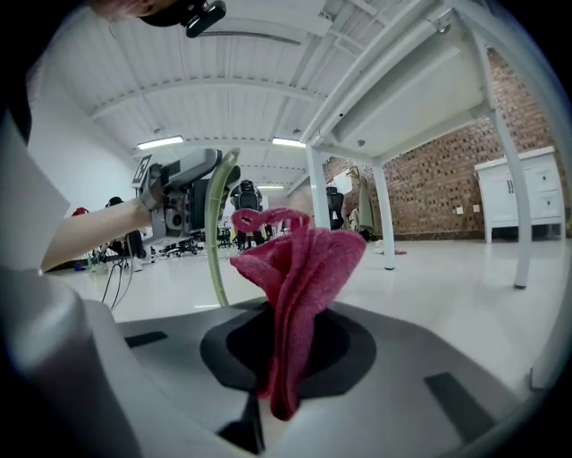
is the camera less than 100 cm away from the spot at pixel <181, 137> No.
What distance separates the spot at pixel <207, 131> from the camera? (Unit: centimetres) The camera is 256.4 cm from the spot at pixel <207, 131>.
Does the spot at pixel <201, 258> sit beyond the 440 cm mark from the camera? No.
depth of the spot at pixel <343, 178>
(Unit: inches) Depth: 104.9 in.
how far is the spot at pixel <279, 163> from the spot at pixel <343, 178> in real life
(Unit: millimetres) My estimate is 2842 mm.
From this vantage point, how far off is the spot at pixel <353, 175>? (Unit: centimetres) 244.4 cm or so.
